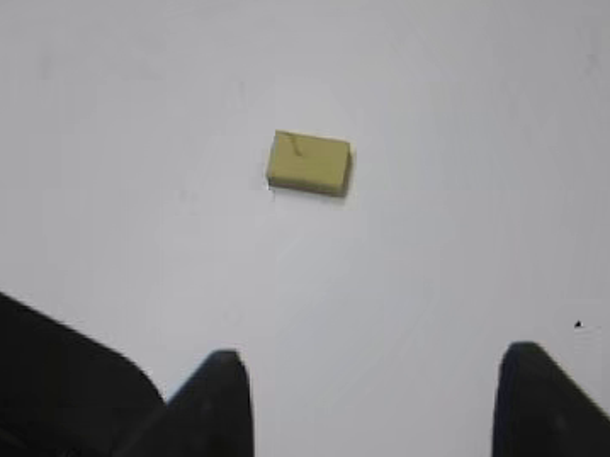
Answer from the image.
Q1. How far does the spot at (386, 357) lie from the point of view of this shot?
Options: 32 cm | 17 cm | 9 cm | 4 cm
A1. 32 cm

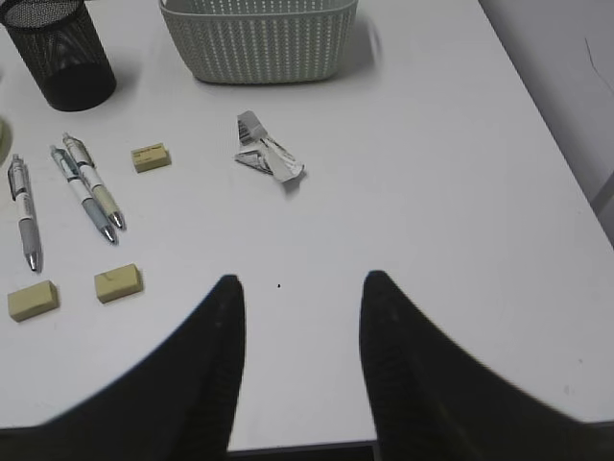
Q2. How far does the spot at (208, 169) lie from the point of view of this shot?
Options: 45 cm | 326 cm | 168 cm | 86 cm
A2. 45 cm

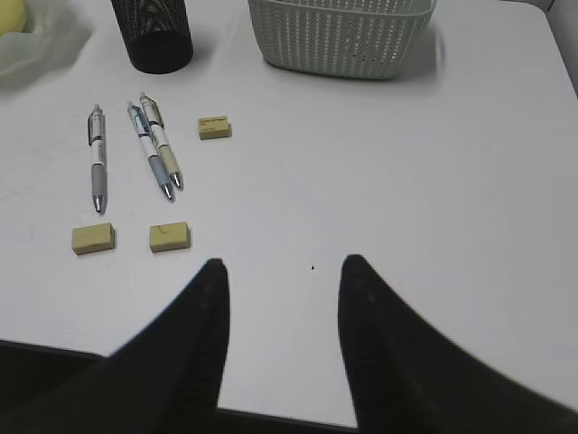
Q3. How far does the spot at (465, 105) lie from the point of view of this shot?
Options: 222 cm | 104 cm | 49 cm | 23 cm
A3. 49 cm

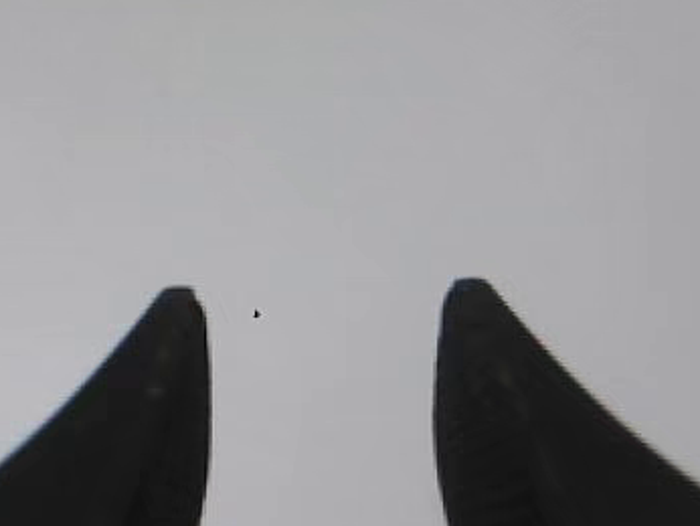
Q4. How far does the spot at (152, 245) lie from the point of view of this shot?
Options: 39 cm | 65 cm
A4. 39 cm

